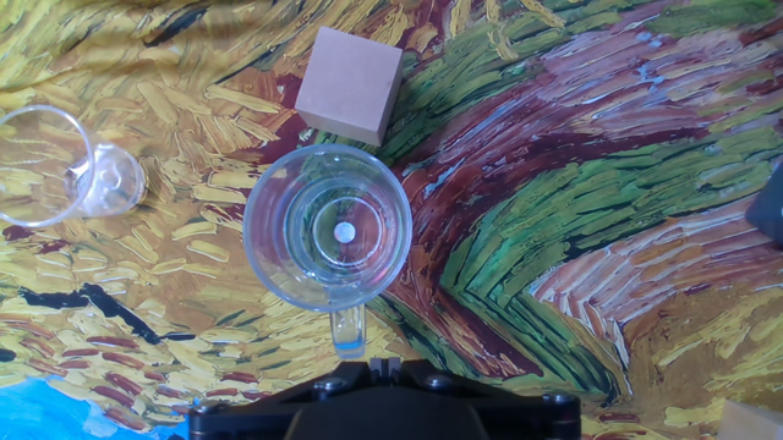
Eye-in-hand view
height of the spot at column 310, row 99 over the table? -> 5.8 cm
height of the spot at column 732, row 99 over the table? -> 0.0 cm
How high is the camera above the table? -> 42.3 cm
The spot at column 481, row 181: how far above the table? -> 0.0 cm
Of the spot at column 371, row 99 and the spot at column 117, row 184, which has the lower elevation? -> the spot at column 117, row 184
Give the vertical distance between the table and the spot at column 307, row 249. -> 3.2 cm
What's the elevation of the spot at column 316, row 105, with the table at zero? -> 5.8 cm
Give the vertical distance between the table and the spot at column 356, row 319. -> 9.1 cm
